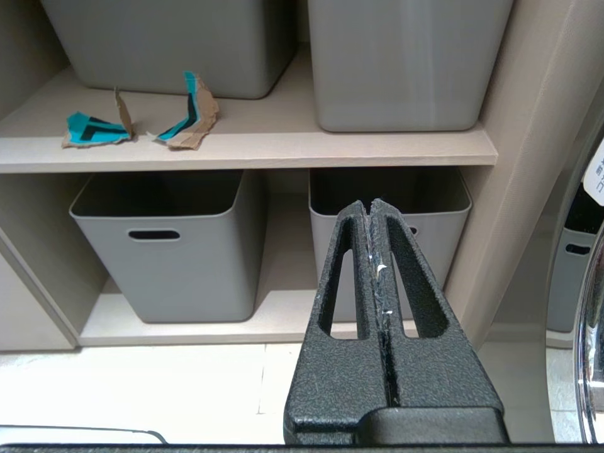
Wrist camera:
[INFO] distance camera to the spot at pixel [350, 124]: 56.6 centimetres
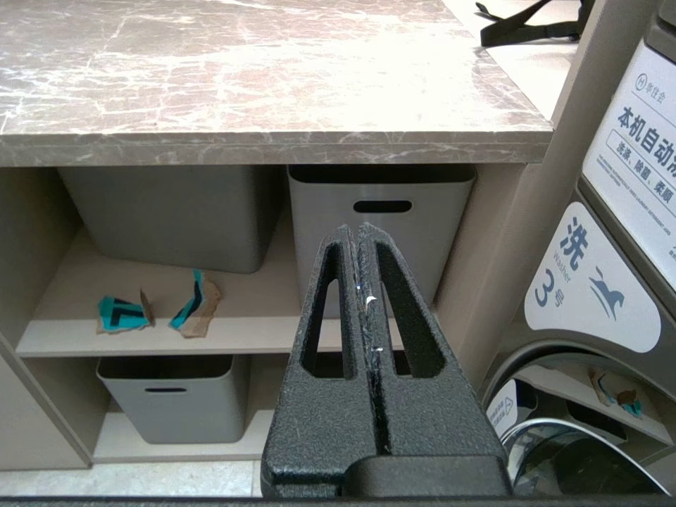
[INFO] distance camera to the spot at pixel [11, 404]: 79.6 centimetres
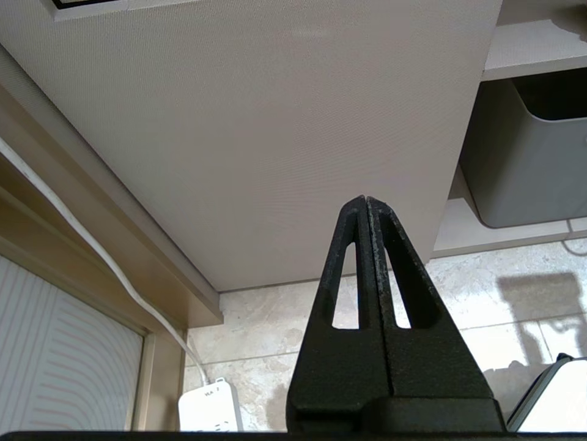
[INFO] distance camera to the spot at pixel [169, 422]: 71.0 centimetres
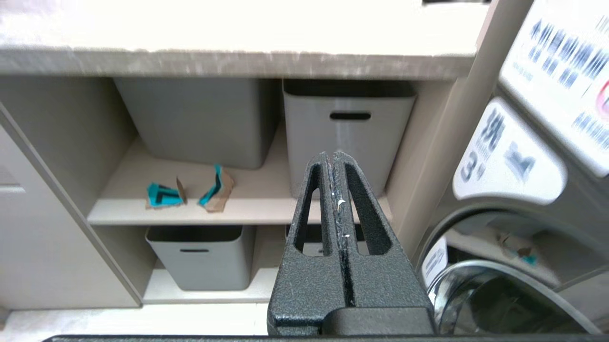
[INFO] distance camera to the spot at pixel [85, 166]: 70.4 centimetres
